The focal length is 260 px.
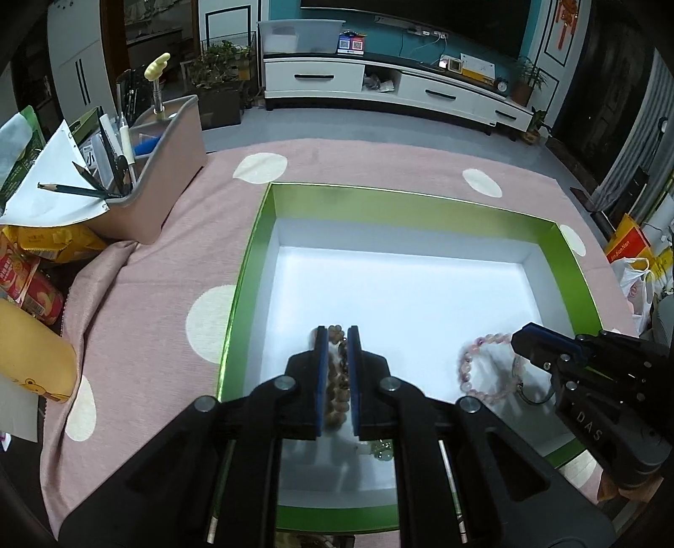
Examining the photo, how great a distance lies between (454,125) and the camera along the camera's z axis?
5.169 ft

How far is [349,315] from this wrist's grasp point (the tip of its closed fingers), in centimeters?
7.1

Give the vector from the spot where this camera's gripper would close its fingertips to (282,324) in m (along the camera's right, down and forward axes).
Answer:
(-0.041, 0.009, 0.061)

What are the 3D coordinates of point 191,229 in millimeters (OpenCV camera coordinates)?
(-153, -39, 240)

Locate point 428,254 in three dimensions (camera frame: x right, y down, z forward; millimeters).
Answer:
(87, -12, 237)

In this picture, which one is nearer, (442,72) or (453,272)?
(453,272)

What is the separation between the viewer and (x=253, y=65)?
4.028 feet

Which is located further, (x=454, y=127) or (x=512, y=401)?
(x=454, y=127)

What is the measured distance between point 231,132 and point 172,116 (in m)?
1.248

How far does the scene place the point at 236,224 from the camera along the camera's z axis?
248mm

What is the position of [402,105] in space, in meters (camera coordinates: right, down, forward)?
(0.443, -1.093, 1.463)

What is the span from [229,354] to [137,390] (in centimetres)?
13.0

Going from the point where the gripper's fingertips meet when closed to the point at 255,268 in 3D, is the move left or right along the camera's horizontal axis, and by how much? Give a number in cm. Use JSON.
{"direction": "left", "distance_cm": 5.0}

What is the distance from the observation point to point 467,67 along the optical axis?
1344mm

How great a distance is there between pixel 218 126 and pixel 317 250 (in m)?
1.516

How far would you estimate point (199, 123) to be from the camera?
0.874 ft

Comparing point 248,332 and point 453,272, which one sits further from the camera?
point 453,272

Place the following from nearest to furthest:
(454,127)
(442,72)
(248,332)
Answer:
(248,332)
(442,72)
(454,127)

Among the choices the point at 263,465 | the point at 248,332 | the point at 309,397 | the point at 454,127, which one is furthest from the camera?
the point at 454,127

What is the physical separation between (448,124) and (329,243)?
6.186 feet

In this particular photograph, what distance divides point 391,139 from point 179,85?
271.4 centimetres

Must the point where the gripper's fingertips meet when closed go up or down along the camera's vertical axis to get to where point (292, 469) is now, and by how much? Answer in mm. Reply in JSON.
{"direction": "down", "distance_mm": 98}

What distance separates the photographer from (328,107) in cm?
146.8

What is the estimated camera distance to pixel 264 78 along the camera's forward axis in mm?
1230

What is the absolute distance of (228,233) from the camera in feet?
0.790

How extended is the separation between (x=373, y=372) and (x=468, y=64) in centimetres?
224.1

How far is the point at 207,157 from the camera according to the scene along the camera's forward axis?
0.313 m
